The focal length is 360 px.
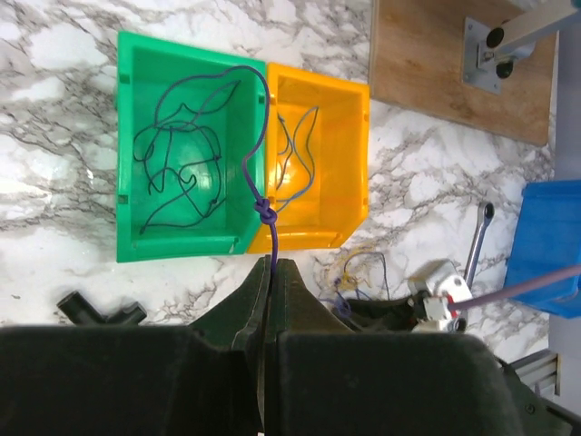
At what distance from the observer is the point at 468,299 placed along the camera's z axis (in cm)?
32.3

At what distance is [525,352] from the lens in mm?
700

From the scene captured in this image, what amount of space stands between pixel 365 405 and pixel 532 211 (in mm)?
754

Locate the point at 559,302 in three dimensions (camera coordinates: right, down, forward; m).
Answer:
(0.503, 0.152, 0.662)

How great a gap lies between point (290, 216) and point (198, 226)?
11.0 centimetres

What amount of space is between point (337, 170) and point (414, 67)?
8.42 inches

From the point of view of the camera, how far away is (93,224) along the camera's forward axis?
32.6 cm

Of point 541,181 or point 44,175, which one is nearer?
point 44,175

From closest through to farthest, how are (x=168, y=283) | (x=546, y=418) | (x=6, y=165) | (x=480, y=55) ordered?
(x=546, y=418)
(x=6, y=165)
(x=168, y=283)
(x=480, y=55)

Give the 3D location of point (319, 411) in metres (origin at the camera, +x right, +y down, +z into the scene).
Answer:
(0.002, 0.015, 0.029)

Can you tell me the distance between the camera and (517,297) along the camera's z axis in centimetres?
61.7

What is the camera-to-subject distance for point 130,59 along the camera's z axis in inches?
10.25

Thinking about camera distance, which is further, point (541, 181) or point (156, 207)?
point (541, 181)

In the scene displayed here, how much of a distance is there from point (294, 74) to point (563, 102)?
2.268 ft

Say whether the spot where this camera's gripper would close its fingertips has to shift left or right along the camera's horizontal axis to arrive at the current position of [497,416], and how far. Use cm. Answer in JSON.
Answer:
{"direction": "right", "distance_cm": 2.3}

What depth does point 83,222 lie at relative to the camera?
12.64 inches

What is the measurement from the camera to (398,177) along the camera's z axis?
0.51 m

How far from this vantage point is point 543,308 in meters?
0.64

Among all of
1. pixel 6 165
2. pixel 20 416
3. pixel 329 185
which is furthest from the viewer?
pixel 329 185

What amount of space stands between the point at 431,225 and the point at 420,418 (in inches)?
21.91

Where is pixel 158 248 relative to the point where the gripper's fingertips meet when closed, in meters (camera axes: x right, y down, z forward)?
(-0.113, 0.004, 0.166)

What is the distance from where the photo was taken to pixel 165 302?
36.1 cm

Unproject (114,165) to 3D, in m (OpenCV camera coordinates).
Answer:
(-0.167, -0.053, 0.331)

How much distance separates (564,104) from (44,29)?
880 millimetres

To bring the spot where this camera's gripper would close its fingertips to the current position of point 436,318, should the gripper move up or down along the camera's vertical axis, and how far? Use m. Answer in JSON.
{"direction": "down", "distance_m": 0.065}

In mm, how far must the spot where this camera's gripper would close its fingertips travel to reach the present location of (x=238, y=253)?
217

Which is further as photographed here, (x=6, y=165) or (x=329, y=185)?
(x=329, y=185)
